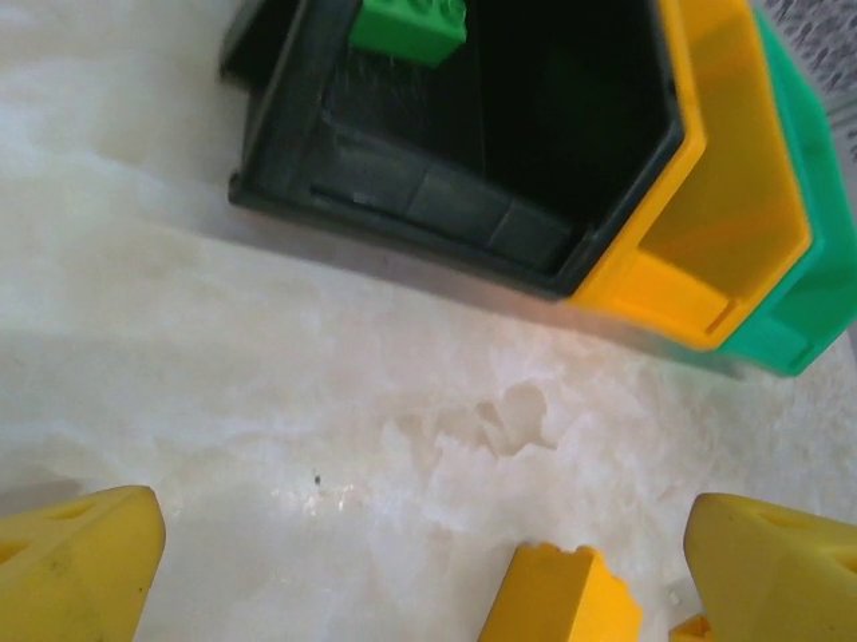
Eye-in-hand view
Q1. Relative to the hand, does the yellow brick @ (556, 602) fall on the left or right? Reply in plain English.
A1. Right, judging by the image.

Q2. Give me the in-plane correction for aiming the gripper at the green brick @ (409, 24). In meters, please. Reply in plain English.
A2. Correction is 0.006 metres to the left and 0.086 metres up.

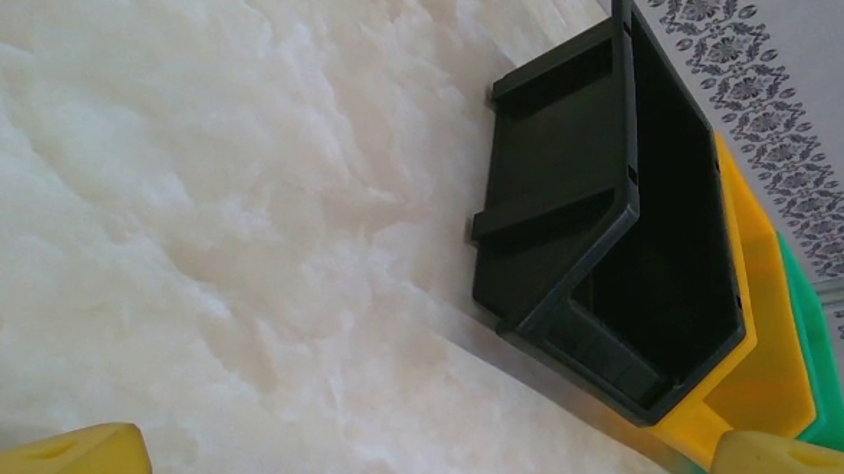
Q3. Relative to the hand, does the black bin @ (562, 174) fall on the left or right? Reply in plain English.
A3. Right, judging by the image.

